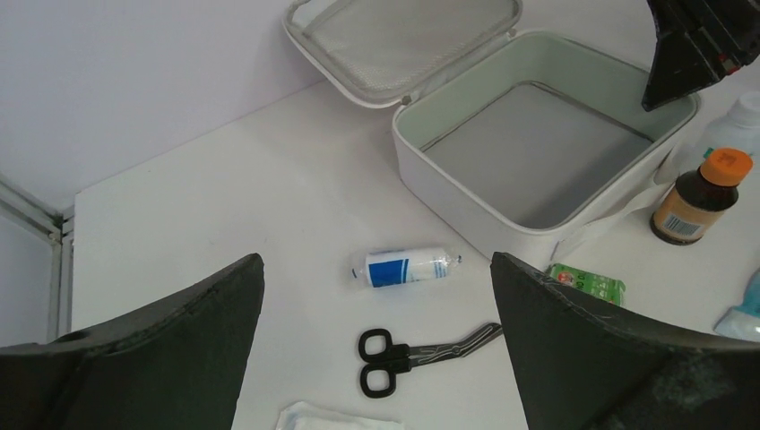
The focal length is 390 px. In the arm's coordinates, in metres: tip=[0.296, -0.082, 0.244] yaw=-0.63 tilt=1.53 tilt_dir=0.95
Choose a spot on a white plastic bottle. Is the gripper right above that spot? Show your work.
White plastic bottle: pixel (732, 132)
Spot straight below the gripper: (430, 397)
Offset right in the image ≈ 0.297 m
Offset up in the image ≈ 0.195 m
Image right, in the arm's axes = (cos(yaw), sin(yaw)) = (cos(-0.63), sin(-0.63)) = (0.808, -0.589)
Image up, in the arm's axes = (-sin(yaw), cos(yaw)) = (0.589, 0.808)
Move = offset right * image right + offset up * image up = 0.297 * (0.808, -0.589) + 0.195 * (0.589, 0.808) = (0.355, -0.017) m
Target = tip + move = (0.296, -0.082) + (0.355, -0.017) = (0.651, -0.099) m
Distance to move = sqrt(0.355^2 + (-0.017)^2) = 0.355 m
Lined up (within 0.02 m)? 0.355 >= 0.02, so no
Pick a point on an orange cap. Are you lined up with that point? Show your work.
Orange cap: pixel (727, 166)
Spot straight below the gripper: (430, 397)
Offset right in the image ≈ 0.255 m
Offset up in the image ≈ 0.138 m
Image right, in the arm's axes = (cos(yaw), sin(yaw)) = (cos(-0.63), sin(-0.63)) = (0.808, -0.589)
Image up, in the arm's axes = (-sin(yaw), cos(yaw)) = (0.589, 0.808)
Move = offset right * image right + offset up * image up = 0.255 * (0.808, -0.589) + 0.138 * (0.589, 0.808) = (0.287, -0.039) m
Target = tip + move = (0.296, -0.082) + (0.287, -0.039) = (0.583, -0.121) m
Distance to move = sqrt(0.287^2 + (-0.039)^2) = 0.290 m
Lined up (within 0.02 m)? 0.290 >= 0.02, so no
